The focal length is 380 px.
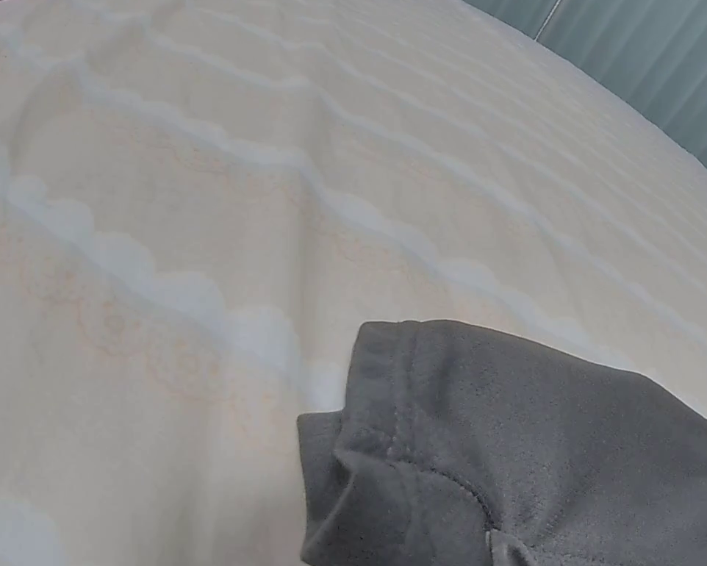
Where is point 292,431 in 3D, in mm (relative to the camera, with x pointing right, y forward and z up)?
(-18, 98, -38)

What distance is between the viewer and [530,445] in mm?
107

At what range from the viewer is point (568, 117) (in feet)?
1.365

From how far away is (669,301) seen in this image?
201mm

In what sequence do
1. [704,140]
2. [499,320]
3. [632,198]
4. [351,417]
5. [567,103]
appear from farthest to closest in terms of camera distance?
[704,140]
[567,103]
[632,198]
[499,320]
[351,417]

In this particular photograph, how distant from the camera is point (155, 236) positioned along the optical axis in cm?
13.1

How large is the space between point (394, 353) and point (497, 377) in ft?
0.119

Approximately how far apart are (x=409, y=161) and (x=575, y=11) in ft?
4.659

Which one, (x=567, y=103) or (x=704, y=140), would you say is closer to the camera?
(x=567, y=103)

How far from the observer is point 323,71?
260mm

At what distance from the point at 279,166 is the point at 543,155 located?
0.223m

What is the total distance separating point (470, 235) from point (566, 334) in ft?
0.213

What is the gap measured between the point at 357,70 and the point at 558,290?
222 mm

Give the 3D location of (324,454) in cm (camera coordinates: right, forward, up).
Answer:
(-0.9, 9.6, -4.4)

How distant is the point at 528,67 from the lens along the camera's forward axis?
55.7 cm

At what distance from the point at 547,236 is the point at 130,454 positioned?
0.210m

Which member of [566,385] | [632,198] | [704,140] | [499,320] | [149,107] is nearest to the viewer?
[566,385]

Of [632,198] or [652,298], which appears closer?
[652,298]

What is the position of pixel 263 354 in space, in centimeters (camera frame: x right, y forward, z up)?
(-2.6, 11.1, -2.0)

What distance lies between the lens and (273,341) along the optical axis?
0.377 feet

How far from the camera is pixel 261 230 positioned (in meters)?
0.143

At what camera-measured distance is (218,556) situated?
0.242 feet

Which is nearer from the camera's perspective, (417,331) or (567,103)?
(417,331)
